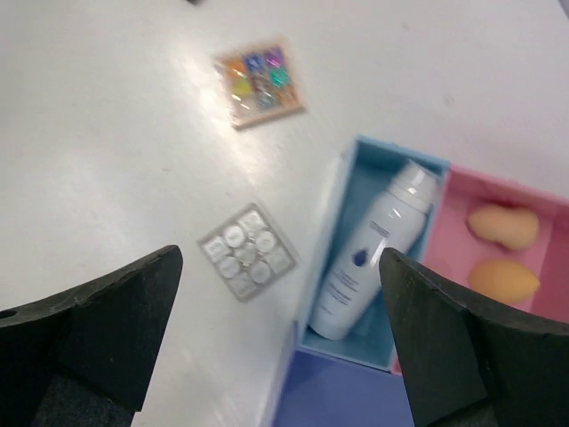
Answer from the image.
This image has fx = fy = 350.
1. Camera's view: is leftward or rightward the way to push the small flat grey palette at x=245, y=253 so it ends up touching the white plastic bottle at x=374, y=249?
rightward
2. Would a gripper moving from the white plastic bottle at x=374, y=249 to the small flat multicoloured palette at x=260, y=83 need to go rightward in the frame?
no
